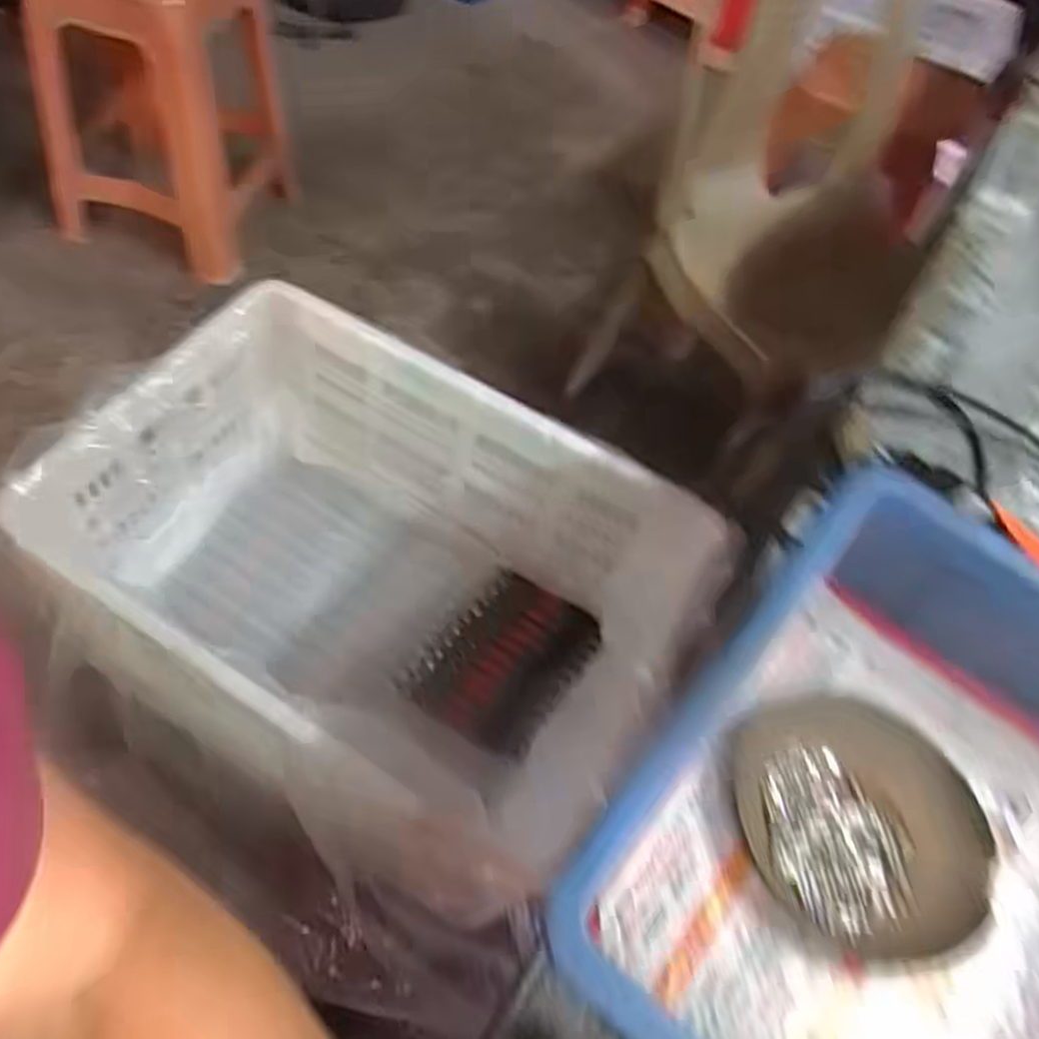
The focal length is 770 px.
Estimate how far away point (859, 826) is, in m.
0.344
